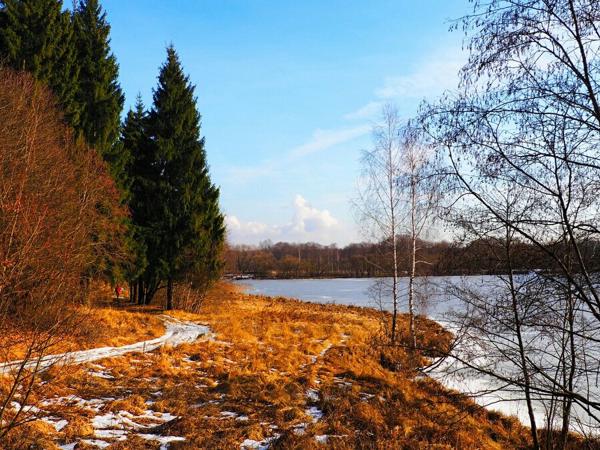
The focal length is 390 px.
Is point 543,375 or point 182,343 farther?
point 182,343

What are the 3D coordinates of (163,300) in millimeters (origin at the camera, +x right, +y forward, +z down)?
(-7256, 20066, 3993)

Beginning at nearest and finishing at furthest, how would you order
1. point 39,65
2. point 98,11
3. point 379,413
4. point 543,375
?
1. point 543,375
2. point 379,413
3. point 39,65
4. point 98,11

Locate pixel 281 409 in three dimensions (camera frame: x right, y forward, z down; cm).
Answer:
(-32, 641, 303)

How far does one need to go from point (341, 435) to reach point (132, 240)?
44.7 feet

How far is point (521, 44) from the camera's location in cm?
330

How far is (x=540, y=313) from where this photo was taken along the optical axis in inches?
137

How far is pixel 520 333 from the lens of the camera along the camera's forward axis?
14.7ft

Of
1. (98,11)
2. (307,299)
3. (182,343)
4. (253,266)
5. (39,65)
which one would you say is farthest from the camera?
(253,266)

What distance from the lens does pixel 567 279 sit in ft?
10.1

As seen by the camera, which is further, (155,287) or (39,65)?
(155,287)

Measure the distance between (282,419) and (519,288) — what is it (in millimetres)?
4192

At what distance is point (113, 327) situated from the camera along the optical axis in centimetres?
1203

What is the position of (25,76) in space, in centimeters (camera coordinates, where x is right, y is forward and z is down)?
(-929, 1237, -503)

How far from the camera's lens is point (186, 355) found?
10.0m

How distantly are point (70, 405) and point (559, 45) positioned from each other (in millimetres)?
6722

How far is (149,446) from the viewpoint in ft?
15.0

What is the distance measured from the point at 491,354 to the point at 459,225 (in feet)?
5.52

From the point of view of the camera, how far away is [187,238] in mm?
18063

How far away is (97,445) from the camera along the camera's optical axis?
4.34 meters

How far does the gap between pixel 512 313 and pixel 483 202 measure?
139 centimetres

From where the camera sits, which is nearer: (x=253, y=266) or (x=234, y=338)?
(x=234, y=338)

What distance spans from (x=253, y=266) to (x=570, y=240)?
7572 centimetres
